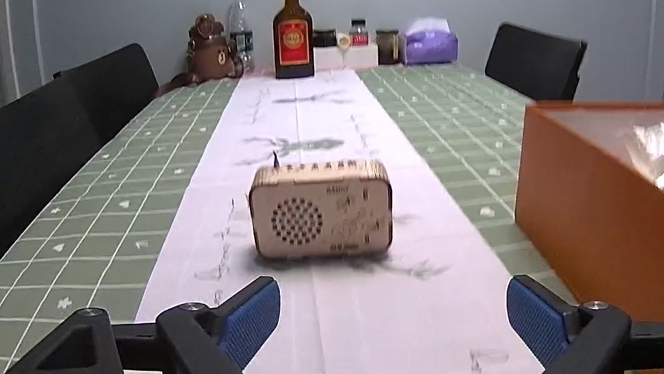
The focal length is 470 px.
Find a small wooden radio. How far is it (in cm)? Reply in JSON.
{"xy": [333, 207], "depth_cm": 37.1}
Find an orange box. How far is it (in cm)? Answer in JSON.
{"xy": [621, 241], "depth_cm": 27.3}
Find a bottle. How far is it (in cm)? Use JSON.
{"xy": [291, 24], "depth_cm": 106.0}
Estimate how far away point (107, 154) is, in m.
0.636
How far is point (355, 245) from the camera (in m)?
0.386
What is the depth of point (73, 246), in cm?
38.6
